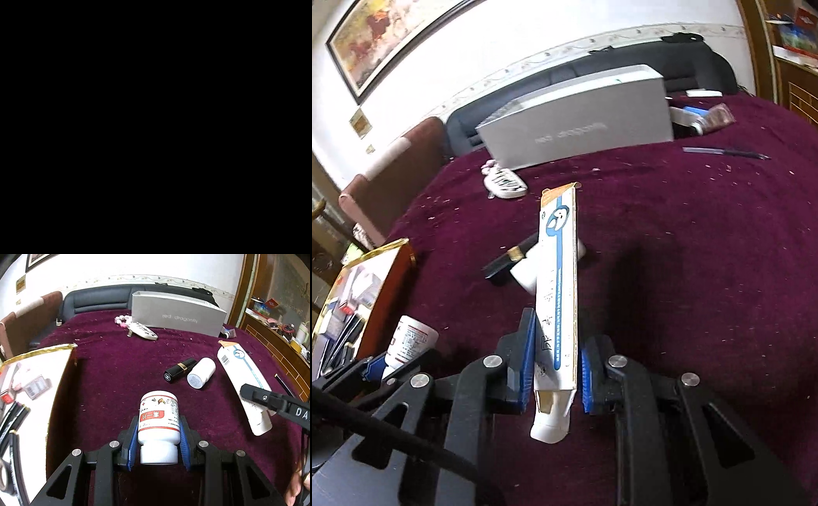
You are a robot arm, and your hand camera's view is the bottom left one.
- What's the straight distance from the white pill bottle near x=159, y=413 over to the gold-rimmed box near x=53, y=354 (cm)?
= 24.3
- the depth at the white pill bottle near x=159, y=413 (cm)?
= 9.5
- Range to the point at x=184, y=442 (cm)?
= 7.9
